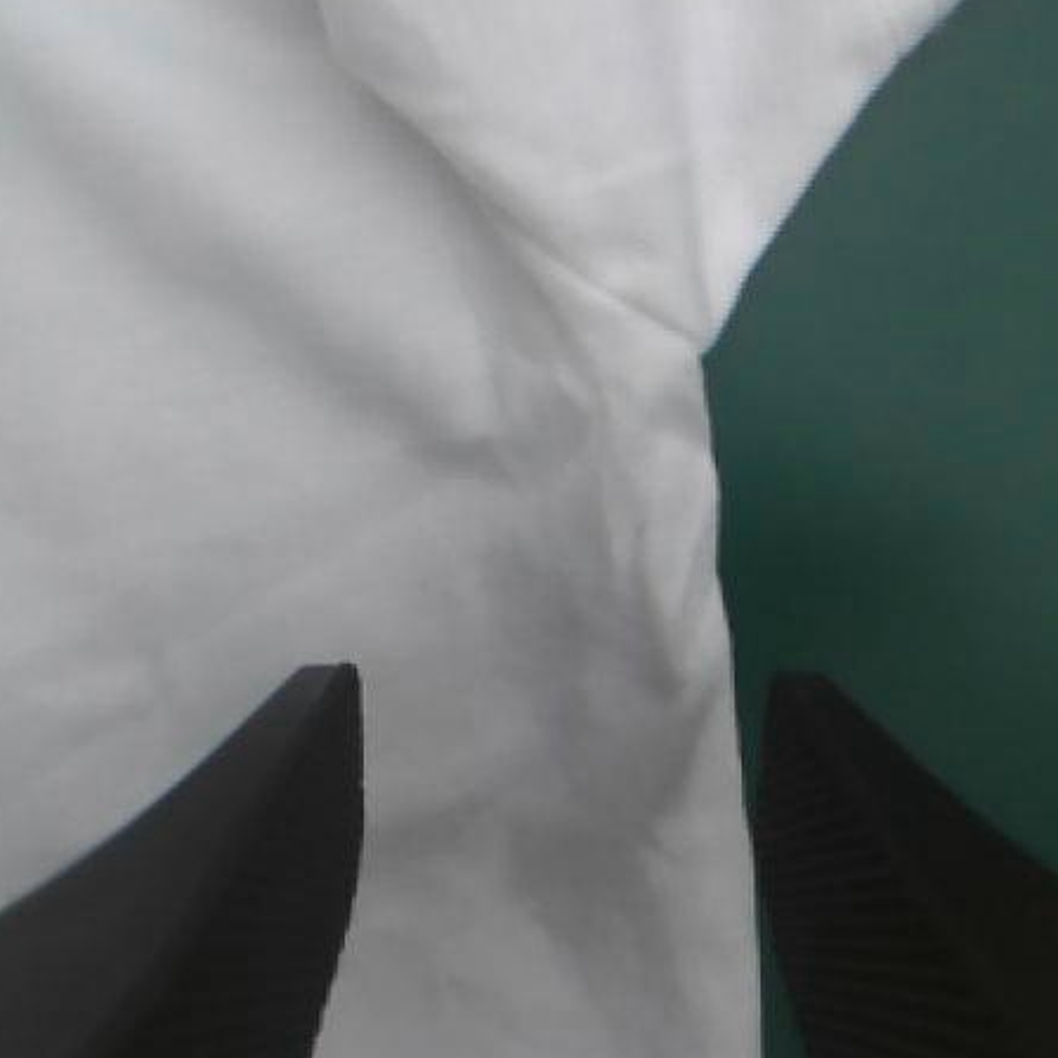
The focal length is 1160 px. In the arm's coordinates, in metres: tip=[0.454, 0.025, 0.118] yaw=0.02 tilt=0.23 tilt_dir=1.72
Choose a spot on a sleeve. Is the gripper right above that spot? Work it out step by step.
Sleeve: at (636, 98)
Spot straight below the gripper: (564, 666)
Offset right in the picture ≈ 0.007 m
Offset up in the picture ≈ 0.072 m
Picture right, in the arm's axes = (cos(yaw), sin(yaw)) = (cos(0.02), sin(0.02)) = (1.000, 0.020)
Picture up, in the arm's axes = (-sin(yaw), cos(yaw)) = (-0.020, 1.000)
Move = offset right · picture right + offset up · picture up = 0.007 · (1.000, 0.020) + 0.072 · (-0.020, 1.000) = (0.006, 0.072) m
New position = tip + move = (0.454, 0.025) + (0.006, 0.072) = (0.460, 0.097) m
Length of the move = √(0.006² + 0.072²) = 0.072 m
Lined up (within 0.02 m)? 0.072 ≥ 0.02, so no
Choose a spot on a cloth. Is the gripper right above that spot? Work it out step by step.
Cloth: at (263, 286)
Spot straight below the gripper: (564, 666)
Offset right in the picture ≈ -0.038 m
Offset up in the picture ≈ 0.048 m
Picture right, in the arm's axes = (cos(yaw), sin(yaw)) = (cos(0.02), sin(0.02)) = (1.000, 0.020)
Picture up, in the arm's axes = (-sin(yaw), cos(yaw)) = (-0.020, 1.000)
Move = offset right · picture right + offset up · picture up = -0.038 · (1.000, 0.020) + 0.048 · (-0.020, 1.000) = (-0.039, 0.047) m
New position = tip + move = (0.454, 0.025) + (-0.039, 0.047) = (0.415, 0.072) m
Length of the move = √((-0.039)² + 0.047²) = 0.061 m
Lined up (within 0.02 m)? 0.061 ≥ 0.02, so no
